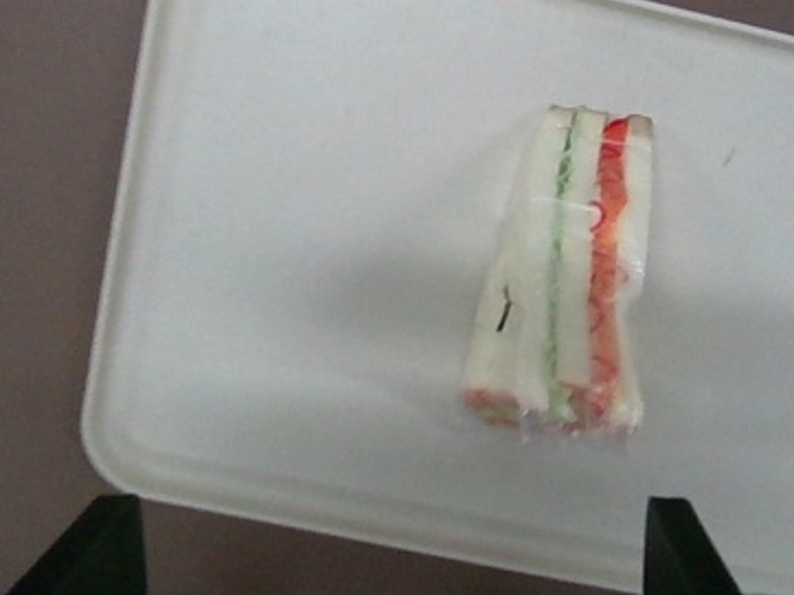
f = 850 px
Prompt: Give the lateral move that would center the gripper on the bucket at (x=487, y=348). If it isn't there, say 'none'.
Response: none

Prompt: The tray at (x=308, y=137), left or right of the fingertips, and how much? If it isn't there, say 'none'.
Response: Lining my fingers up with the tray at (x=308, y=137) takes a sideways move of 55mm left.

